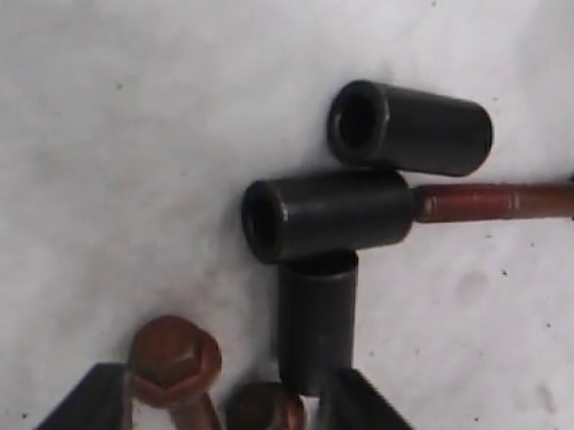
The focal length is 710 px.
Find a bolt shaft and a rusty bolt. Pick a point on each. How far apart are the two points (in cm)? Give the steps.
Bolt shaft: at (194, 419), depth ~ 15.8 cm
Rusty bolt: at (265, 416), depth ~ 16.3 cm
Offset in the image plane ~ 1.6 cm
Depth offset = 16.3 - 15.8 = 0.5 cm
Total distance = sqrt(offset in the image plane**2 + depth offset**2) = sqrt(1.6**2 + 0.5**2) = 1.7 cm
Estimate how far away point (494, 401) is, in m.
0.234
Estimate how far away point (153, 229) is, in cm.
14.6
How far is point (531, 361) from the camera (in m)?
0.236
